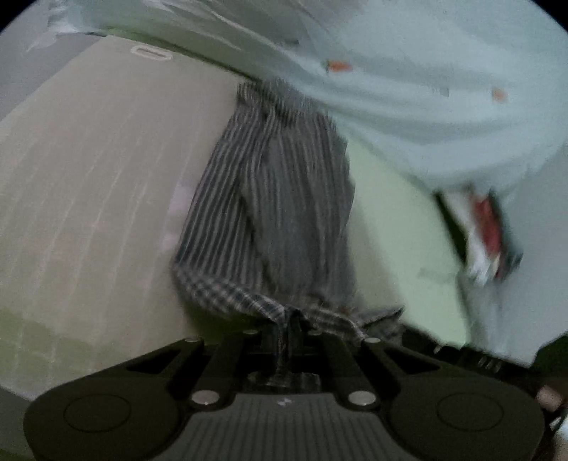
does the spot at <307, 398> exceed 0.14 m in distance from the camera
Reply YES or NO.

NO

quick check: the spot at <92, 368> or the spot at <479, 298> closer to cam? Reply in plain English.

Of the spot at <92, 368> and the spot at <479, 298>, the shallower in depth is the spot at <92, 368>.

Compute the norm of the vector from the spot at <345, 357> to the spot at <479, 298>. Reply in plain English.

A straight line from the spot at <345, 357> to the spot at <479, 298> would be 0.714 m long.

